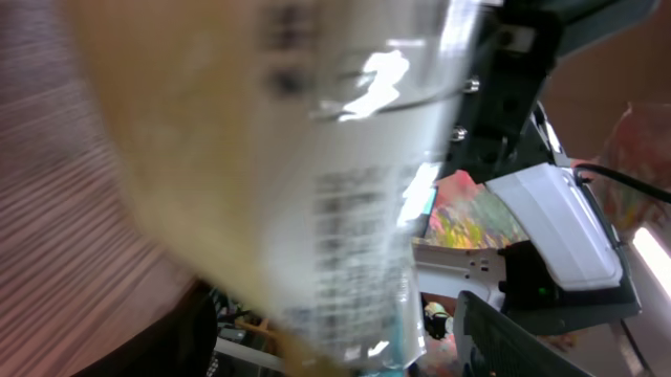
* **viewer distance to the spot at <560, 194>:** 26.5 centimeters
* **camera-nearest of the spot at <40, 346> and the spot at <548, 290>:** the spot at <40, 346>
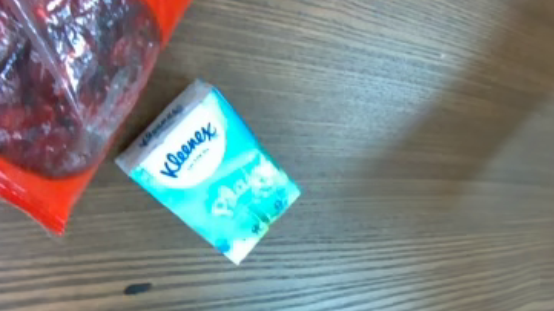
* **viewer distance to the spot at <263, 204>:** 24.1 centimeters
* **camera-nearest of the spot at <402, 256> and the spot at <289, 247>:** the spot at <289, 247>
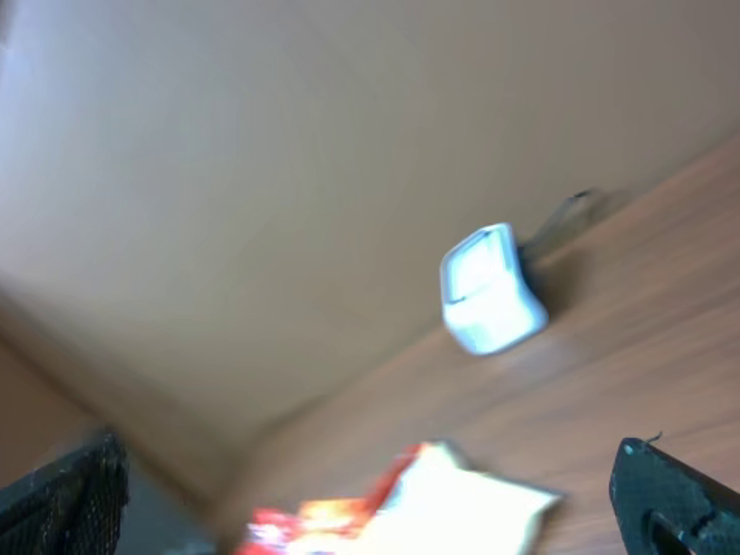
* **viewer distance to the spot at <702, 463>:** 28.0 centimeters
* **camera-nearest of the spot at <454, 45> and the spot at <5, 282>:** the spot at <454, 45>
